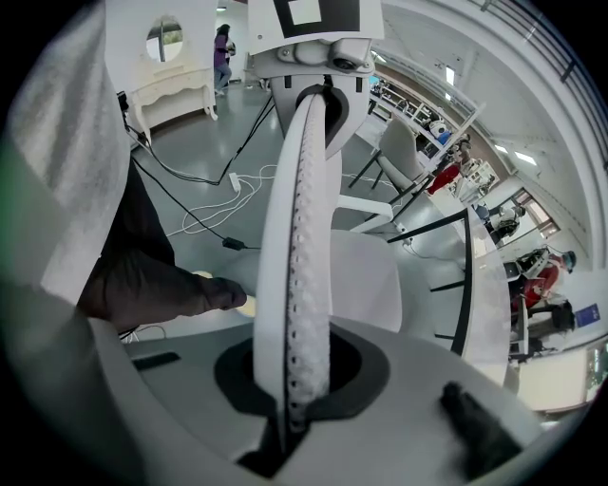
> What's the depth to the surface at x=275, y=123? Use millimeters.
1612
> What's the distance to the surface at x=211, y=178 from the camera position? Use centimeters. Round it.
101
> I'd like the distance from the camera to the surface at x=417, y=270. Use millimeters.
1193
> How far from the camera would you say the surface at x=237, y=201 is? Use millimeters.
998
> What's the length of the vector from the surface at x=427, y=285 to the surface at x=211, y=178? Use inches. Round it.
87
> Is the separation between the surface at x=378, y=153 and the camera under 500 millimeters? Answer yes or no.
no
